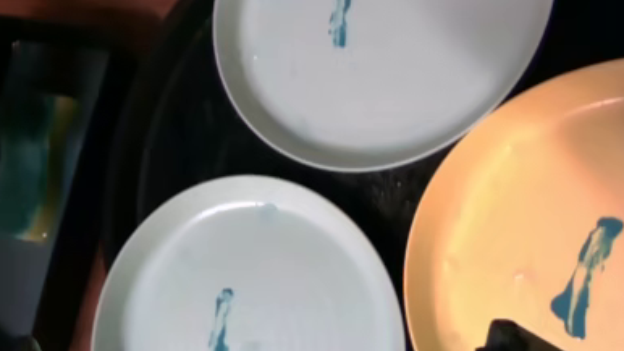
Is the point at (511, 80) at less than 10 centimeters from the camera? No.
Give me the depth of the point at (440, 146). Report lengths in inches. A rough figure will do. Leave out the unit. 10
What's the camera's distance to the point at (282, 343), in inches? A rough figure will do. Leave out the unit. 12
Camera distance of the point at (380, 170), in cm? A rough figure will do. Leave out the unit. 29
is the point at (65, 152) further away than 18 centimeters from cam Yes.
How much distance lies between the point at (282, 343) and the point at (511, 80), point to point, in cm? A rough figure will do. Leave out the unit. 18
